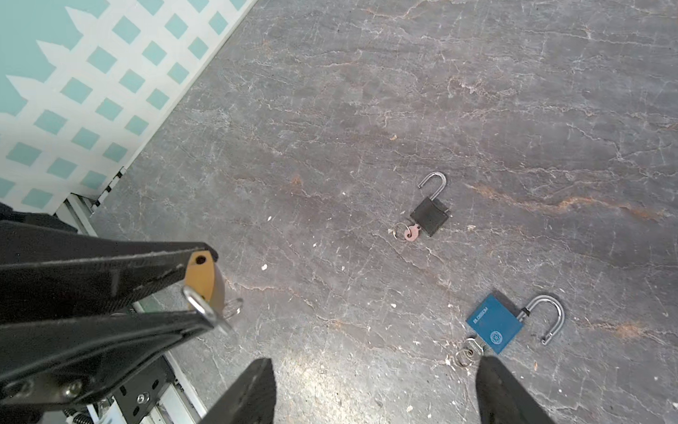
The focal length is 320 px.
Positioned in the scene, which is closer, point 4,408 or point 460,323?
point 4,408

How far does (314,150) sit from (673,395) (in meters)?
0.421

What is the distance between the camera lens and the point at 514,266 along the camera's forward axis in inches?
11.67

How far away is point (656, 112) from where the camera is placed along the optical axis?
0.277 metres

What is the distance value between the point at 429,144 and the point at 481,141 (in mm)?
59

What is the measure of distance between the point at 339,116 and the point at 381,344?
27.7 cm

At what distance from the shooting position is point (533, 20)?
0.356m

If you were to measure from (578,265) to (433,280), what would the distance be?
136mm

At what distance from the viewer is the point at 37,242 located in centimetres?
14.1

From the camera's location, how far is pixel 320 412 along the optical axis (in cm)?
33.7

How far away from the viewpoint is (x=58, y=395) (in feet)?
0.504

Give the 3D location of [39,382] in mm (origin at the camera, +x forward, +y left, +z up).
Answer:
(145, 118, -64)

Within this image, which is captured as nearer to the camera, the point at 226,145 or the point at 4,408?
the point at 4,408

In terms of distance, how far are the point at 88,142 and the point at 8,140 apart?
92 millimetres

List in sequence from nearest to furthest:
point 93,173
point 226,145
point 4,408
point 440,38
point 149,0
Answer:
1. point 4,408
2. point 440,38
3. point 226,145
4. point 149,0
5. point 93,173

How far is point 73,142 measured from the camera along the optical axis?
59.2 centimetres

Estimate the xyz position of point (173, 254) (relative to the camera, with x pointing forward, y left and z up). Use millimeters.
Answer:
(147, 70, -16)

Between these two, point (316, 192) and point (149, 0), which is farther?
point (149, 0)

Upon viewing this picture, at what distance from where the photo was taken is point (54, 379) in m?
0.150

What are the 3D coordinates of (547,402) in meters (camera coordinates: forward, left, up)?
(0.258, -0.180, -0.153)

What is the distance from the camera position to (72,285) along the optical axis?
0.149 m

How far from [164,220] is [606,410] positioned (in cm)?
56.8

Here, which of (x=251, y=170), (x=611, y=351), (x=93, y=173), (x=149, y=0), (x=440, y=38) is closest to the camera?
(x=611, y=351)
